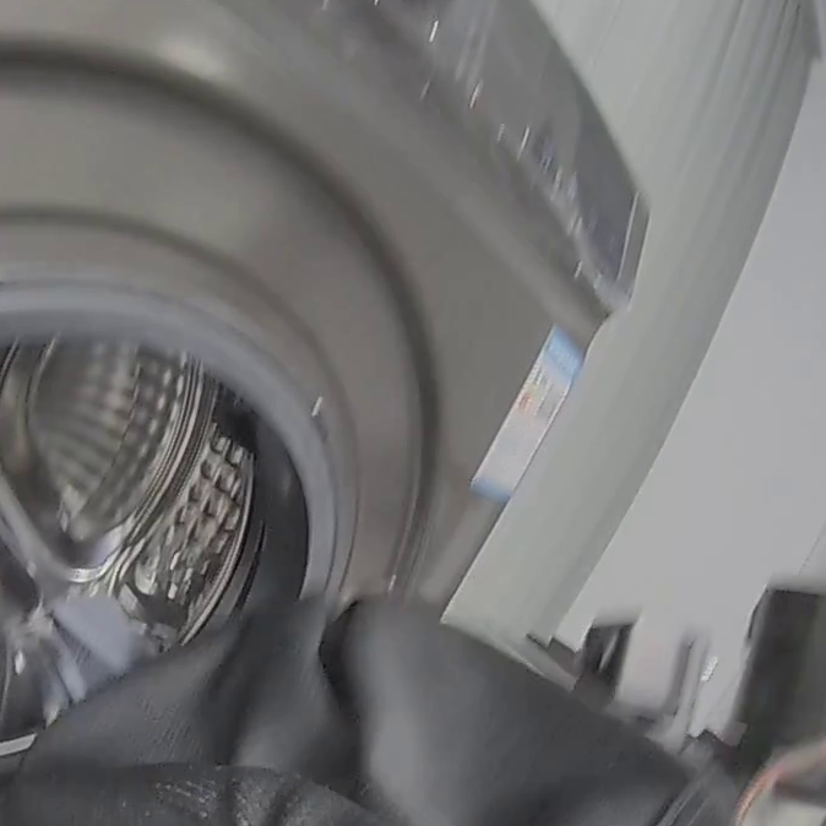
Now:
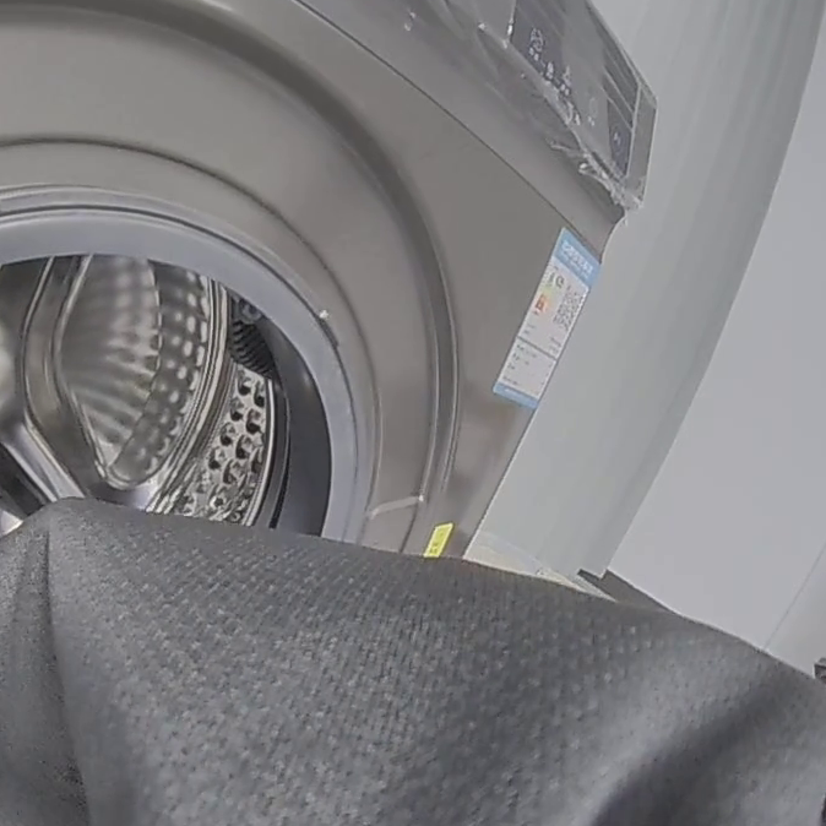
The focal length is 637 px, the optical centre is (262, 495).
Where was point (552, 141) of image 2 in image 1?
[551, 247]
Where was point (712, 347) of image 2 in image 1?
[670, 427]
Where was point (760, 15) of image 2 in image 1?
[744, 110]
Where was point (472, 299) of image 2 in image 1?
[458, 398]
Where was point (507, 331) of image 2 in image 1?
[491, 425]
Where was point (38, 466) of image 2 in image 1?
[0, 511]
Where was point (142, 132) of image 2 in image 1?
[154, 216]
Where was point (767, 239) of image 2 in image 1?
[731, 326]
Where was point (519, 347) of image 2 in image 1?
[500, 440]
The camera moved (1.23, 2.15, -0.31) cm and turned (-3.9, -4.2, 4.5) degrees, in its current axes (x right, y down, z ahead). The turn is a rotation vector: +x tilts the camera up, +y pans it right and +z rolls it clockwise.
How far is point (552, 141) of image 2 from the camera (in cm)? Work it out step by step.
Same point in image 1: (551, 247)
Lens distortion: too large to triangulate
Depth by eye ≈ 29.6 cm
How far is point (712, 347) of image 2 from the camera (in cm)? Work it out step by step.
Same point in image 1: (670, 427)
Lens distortion: too large to triangulate
Depth by eye ≈ 208.4 cm
